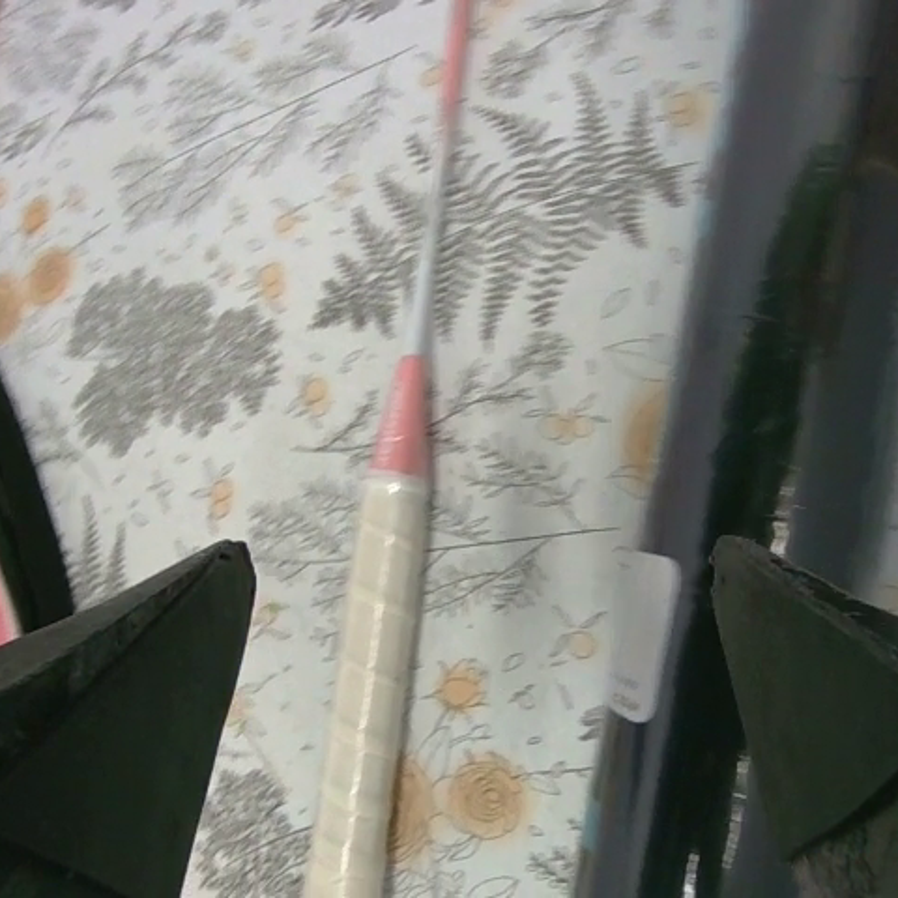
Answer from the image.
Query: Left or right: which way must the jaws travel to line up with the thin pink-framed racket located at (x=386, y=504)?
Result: left
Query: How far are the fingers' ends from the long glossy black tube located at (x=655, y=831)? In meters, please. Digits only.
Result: 0.102
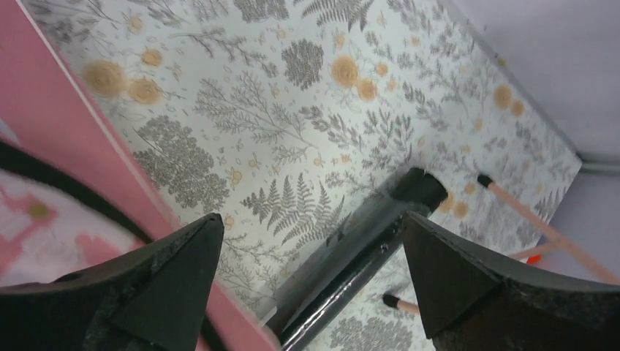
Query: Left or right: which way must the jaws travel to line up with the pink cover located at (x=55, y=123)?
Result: left
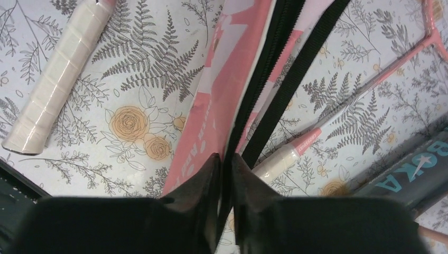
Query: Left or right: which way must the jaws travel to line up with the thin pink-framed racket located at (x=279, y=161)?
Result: right
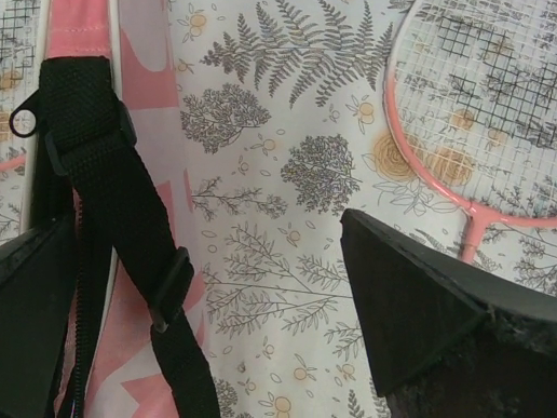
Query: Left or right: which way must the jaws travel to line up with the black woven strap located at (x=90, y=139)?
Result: left
